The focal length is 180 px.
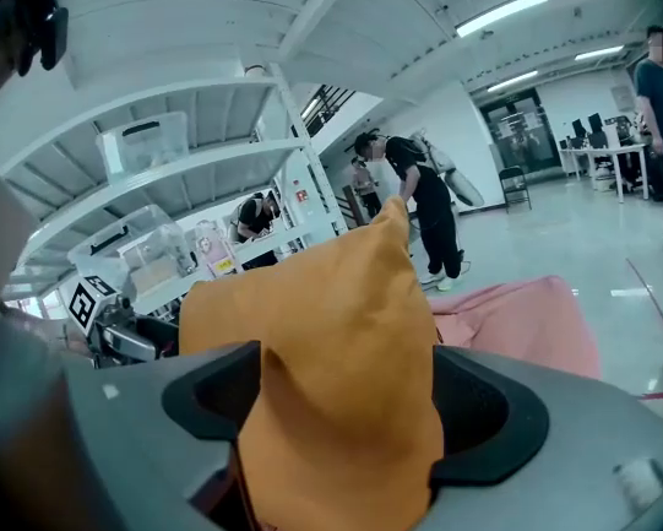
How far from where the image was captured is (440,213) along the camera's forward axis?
1342 mm

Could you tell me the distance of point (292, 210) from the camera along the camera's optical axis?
1.368m

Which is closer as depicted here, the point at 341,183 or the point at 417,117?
the point at 417,117

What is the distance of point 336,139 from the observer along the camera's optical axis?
3.642m

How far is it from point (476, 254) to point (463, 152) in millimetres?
2494

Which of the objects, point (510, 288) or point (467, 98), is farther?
point (467, 98)

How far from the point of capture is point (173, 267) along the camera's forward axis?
1.929 ft

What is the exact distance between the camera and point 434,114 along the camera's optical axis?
2785 mm

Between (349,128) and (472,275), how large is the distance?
3615mm

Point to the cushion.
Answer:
(331,366)

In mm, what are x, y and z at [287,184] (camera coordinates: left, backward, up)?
(322, -1243, 575)

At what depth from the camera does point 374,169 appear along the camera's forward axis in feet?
13.535

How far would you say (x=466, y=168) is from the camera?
2.902 meters

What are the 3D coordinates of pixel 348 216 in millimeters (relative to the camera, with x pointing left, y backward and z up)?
(-439, -4677, 1274)

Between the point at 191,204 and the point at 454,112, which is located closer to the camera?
the point at 191,204

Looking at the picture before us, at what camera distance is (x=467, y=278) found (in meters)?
1.556

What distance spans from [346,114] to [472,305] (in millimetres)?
4327

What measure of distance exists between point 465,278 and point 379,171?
348.8 cm
